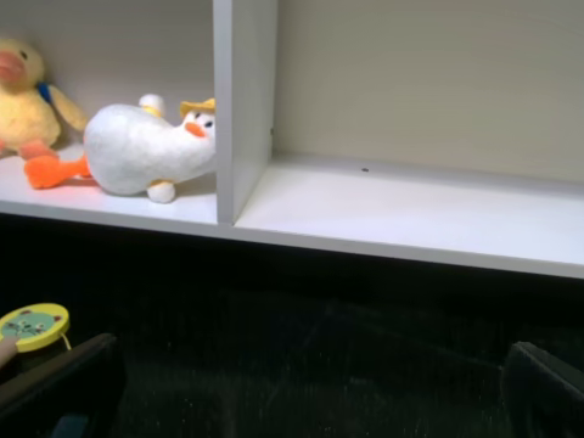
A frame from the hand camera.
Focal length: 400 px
Input: Which way must you shift to be aligned with the yellow plush duck at (17, 101): left or right?
a. left b. right
Output: a
Input: How far should I advance the hand so its fingertips are level with the yellow plush duck at (17, 101)?
a. 167 mm b. 526 mm c. 297 mm d. 94 mm
Output: c
Input: Quick one: lateral offset from the jaws to the white duck at (147, 153)?
a. left by 145 mm b. right by 145 mm
Output: a
